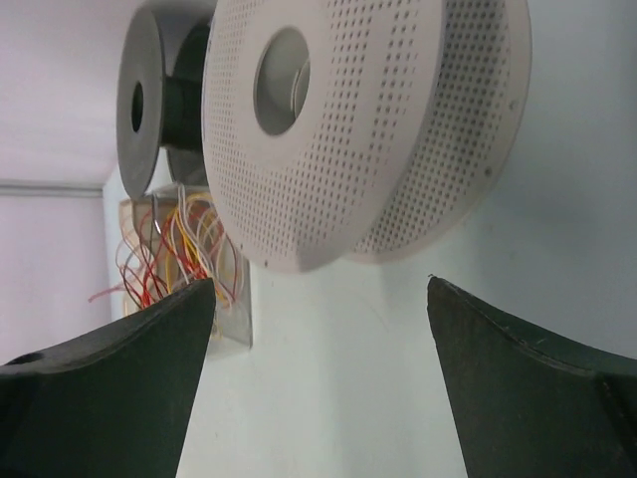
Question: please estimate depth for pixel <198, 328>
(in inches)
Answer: It's roughly 5 in from the lens.

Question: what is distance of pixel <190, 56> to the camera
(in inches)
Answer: It's 15 in away.

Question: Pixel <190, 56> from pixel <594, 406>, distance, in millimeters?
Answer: Around 406 mm, point to point.

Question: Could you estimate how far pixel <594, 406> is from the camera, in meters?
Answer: Roughly 0.06 m.

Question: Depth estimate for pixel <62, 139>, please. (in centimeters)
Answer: Approximately 67 cm.

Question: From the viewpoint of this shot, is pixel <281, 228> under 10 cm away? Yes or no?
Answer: no

